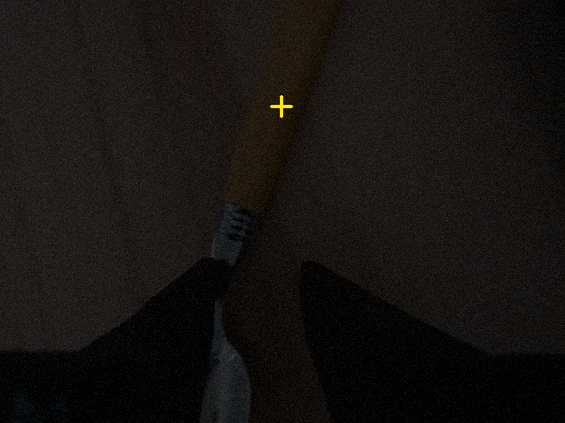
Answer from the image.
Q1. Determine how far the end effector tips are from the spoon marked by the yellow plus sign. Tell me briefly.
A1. 5.1 centimetres, roughly.

